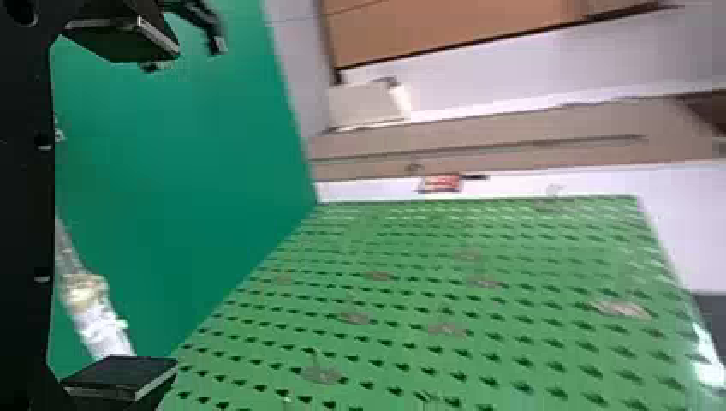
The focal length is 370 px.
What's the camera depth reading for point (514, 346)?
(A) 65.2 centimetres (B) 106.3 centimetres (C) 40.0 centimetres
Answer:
A
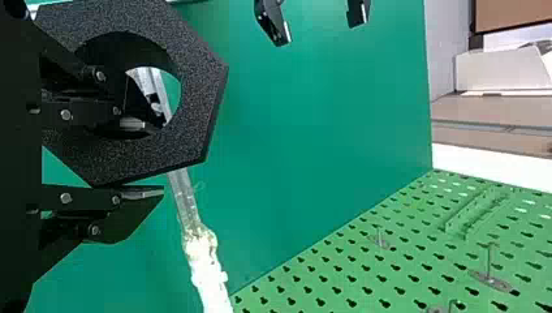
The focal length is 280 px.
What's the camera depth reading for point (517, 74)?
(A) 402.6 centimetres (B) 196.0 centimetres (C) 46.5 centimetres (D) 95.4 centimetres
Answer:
B
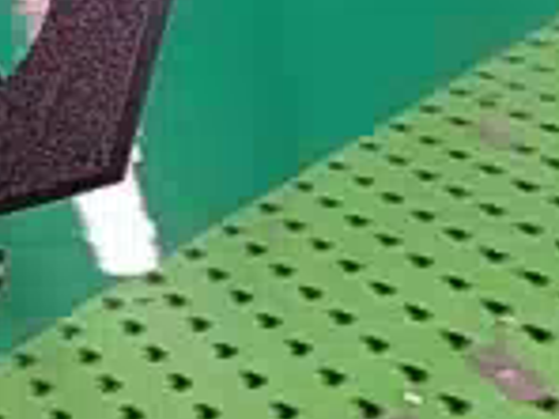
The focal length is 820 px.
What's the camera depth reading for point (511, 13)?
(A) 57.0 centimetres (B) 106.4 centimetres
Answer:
B
